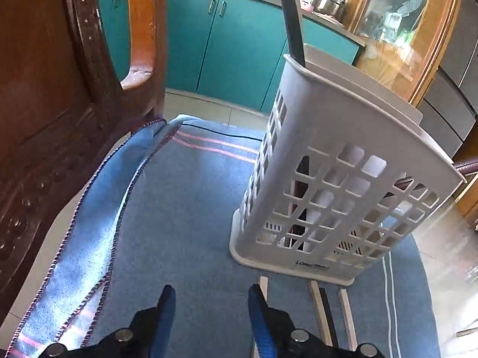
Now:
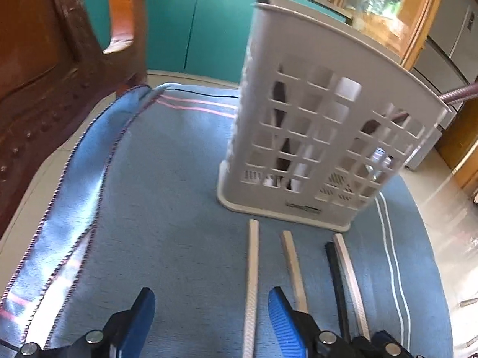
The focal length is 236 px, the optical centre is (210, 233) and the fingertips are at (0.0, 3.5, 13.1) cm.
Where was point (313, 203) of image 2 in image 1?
[322, 262]
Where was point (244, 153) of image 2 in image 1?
[262, 218]
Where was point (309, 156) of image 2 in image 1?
[325, 224]
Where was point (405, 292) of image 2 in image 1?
[400, 343]
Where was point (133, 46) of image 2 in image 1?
[152, 80]
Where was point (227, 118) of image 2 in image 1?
[242, 161]
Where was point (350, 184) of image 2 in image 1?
[360, 248]
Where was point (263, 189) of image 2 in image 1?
[275, 249]
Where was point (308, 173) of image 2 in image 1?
[321, 237]
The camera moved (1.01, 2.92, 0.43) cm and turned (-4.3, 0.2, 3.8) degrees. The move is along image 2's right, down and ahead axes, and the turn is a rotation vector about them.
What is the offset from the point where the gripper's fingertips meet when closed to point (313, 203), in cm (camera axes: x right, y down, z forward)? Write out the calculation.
In image 1: (322, 262)
Lens distortion: too large to triangulate
Depth ≈ 17.9 cm
Right of the camera ≈ 8.5 cm
Down from the camera ≈ -2.4 cm
Offset = (right, down, depth) − fingertips = (8.5, -2.4, 17.9) − (0.0, 3.5, 13.1) = (8.5, -5.9, 4.8) cm
Would the fingertips close on that exact spot? no
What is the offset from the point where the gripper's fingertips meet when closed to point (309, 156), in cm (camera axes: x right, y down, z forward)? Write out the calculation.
In image 1: (325, 224)
Lens distortion: too large to triangulate
Depth ≈ 14.3 cm
Right of the camera ≈ 6.7 cm
Down from the camera ≈ -5.2 cm
Offset = (right, down, depth) − fingertips = (6.7, -5.2, 14.3) − (0.0, 3.5, 13.1) = (6.7, -8.7, 1.2) cm
Would the fingertips close on that exact spot? no
